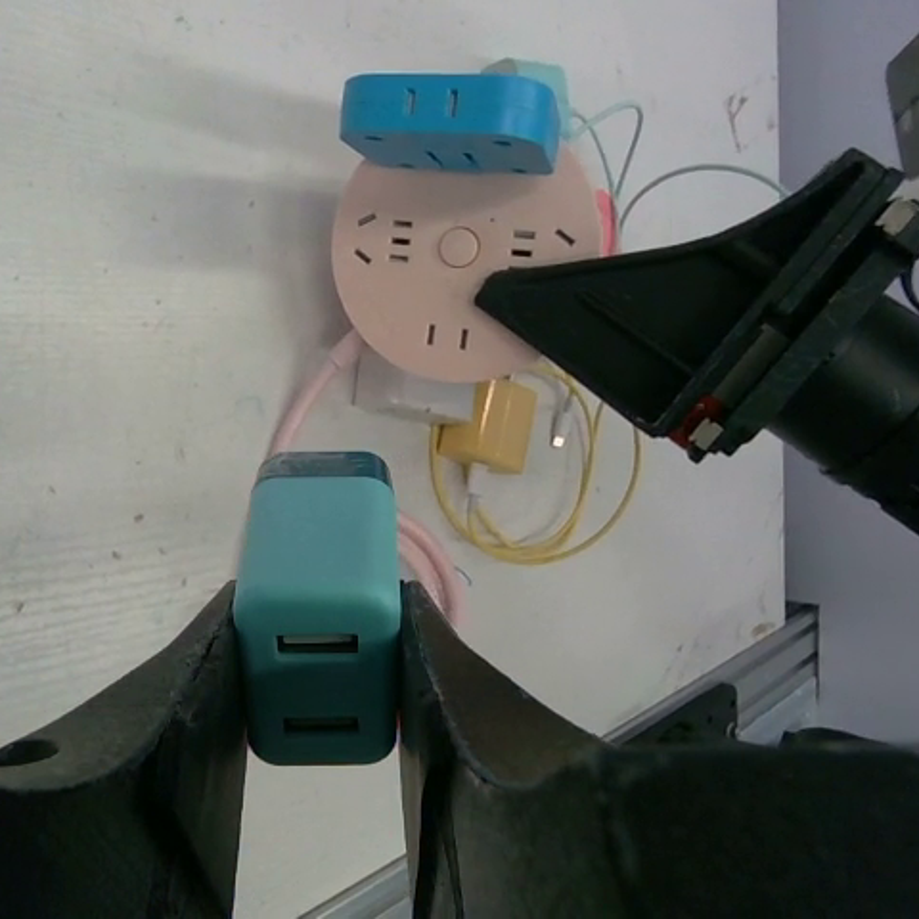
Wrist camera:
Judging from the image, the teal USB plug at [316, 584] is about 6cm long.
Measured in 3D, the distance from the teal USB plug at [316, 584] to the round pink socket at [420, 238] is 19cm.
